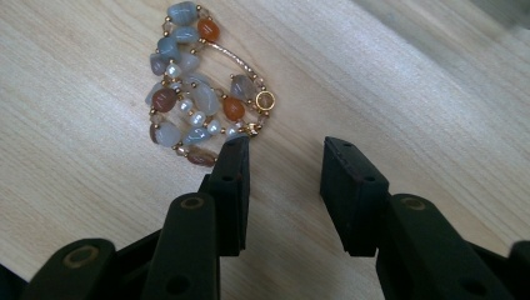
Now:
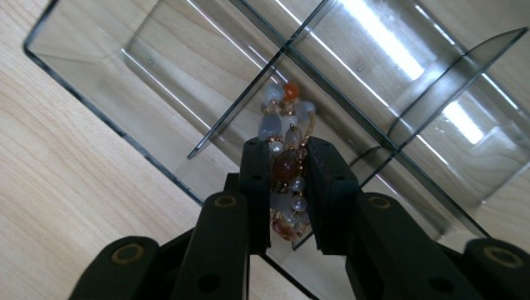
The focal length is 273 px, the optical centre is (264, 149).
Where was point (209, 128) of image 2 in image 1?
out of view
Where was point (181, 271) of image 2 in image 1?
on the gripper
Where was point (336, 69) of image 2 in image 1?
out of view
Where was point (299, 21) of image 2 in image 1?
out of view
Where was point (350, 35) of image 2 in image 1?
out of view
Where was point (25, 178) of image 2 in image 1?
out of view
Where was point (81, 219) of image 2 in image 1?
out of view
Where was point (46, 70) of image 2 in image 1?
out of view
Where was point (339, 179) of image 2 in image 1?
on the gripper
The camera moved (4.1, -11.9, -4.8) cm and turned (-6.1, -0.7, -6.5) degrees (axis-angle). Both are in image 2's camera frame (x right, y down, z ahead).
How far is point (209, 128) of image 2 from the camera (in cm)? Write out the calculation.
Same point in image 1: out of view, so can't triangulate
Depth: about 13.4 cm
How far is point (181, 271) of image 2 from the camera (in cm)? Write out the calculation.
Same point in image 1: it moves with the camera, so can't triangulate
Depth: about 4.9 cm
